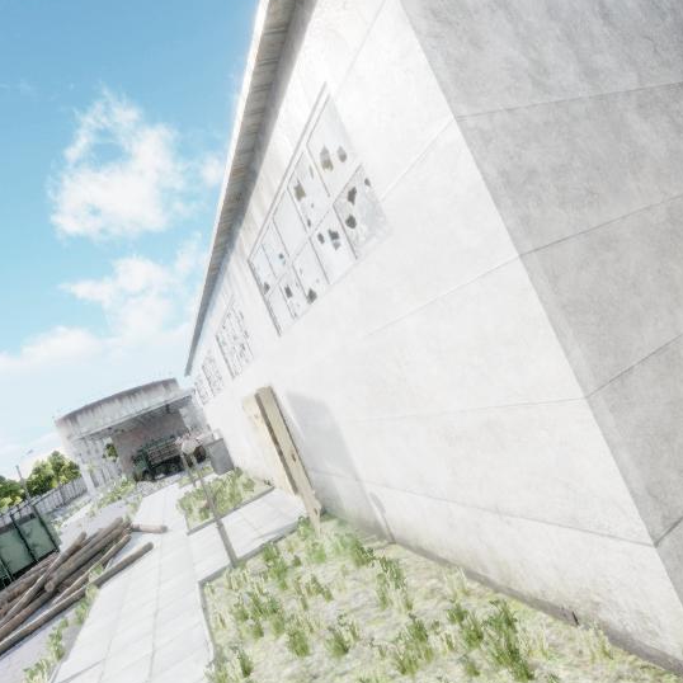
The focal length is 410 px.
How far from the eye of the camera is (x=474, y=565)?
19.4 ft

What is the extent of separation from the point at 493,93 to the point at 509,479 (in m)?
4.02

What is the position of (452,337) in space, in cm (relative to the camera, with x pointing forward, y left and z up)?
(468, -125, 5)

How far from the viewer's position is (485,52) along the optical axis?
407 cm

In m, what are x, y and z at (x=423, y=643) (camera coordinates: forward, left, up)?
(5.23, -1.04, -3.88)

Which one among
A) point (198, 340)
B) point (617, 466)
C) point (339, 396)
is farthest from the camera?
point (198, 340)

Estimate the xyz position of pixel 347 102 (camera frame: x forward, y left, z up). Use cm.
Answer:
(484, -6, 282)

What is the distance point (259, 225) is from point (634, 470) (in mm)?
7416

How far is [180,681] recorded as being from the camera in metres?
6.46

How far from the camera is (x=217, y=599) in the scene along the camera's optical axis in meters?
8.84

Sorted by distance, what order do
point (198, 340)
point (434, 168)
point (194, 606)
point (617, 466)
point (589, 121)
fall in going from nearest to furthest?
point (617, 466)
point (434, 168)
point (589, 121)
point (194, 606)
point (198, 340)

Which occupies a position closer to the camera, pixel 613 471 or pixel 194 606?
pixel 613 471

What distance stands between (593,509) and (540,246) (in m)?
2.48

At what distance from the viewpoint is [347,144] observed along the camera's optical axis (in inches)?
382

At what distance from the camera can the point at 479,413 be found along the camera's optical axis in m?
4.73

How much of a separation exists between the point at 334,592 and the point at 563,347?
6.13 m

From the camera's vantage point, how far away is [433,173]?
4102 millimetres

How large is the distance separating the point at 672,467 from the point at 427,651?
3450mm

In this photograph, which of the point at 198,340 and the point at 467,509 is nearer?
the point at 467,509

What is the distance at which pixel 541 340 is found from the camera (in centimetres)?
372

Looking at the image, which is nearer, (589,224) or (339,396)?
(589,224)

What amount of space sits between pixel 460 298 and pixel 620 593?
318cm

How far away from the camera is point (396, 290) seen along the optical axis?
5.26m
